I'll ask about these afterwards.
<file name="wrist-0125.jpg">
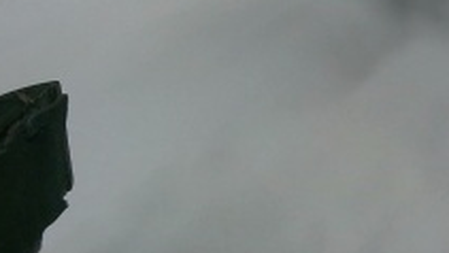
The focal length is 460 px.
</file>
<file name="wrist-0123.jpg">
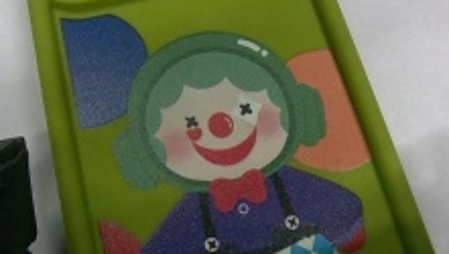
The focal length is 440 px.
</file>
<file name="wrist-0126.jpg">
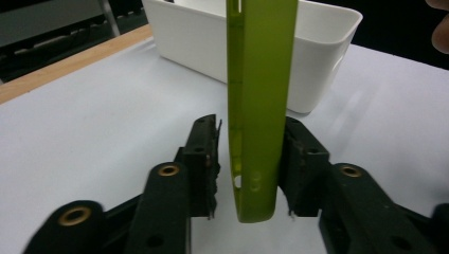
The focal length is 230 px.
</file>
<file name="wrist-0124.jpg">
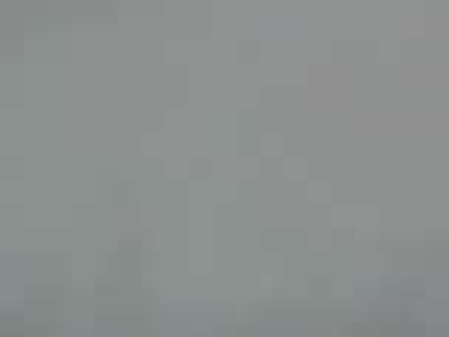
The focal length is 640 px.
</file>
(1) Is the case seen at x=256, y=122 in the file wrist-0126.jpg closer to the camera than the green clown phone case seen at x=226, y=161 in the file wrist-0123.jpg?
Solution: Yes.
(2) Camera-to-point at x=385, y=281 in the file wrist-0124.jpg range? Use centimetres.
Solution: 20.4 centimetres.
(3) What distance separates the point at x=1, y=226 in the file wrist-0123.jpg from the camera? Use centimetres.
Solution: 7.4 centimetres.
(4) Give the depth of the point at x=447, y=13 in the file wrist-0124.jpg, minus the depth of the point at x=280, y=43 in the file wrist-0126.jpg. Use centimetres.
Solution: 24.9 centimetres.
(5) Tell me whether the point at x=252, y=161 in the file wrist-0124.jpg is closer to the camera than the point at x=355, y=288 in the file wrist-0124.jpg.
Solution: No.
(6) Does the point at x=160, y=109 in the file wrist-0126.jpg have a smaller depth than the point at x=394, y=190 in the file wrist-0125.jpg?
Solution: No.
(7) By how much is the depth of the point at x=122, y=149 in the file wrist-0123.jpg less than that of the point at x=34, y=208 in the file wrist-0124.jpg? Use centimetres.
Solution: 11.3 centimetres.
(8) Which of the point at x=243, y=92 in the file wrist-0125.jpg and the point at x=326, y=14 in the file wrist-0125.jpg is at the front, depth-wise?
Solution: The point at x=243, y=92 in the file wrist-0125.jpg.
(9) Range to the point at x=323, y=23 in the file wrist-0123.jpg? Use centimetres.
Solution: 11.3 centimetres.
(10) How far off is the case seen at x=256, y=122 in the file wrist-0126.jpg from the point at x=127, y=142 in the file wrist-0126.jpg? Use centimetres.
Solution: 21.7 centimetres.
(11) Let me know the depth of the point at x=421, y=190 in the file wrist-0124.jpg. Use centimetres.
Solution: 23.2 centimetres.
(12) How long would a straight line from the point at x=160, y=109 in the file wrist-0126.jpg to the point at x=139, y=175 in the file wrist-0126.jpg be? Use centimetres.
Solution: 9.6 centimetres.
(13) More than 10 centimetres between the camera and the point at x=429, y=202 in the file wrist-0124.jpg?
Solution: Yes.
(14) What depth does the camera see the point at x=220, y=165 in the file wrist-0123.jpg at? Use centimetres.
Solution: 10.0 centimetres.
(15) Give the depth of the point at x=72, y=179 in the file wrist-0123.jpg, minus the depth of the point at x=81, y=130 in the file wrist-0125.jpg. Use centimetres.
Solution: -15.0 centimetres.
